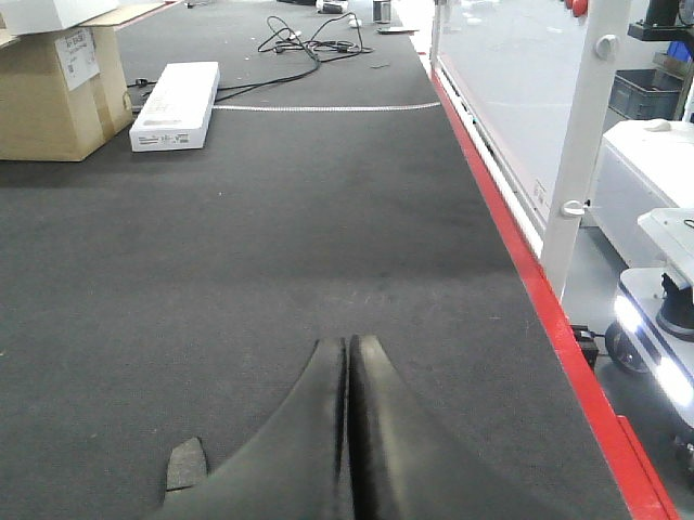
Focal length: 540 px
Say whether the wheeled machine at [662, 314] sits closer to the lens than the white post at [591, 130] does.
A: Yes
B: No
B
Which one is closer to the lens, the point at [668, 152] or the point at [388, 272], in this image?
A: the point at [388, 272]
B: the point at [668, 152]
A
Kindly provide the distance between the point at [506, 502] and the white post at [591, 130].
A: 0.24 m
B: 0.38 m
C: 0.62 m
C
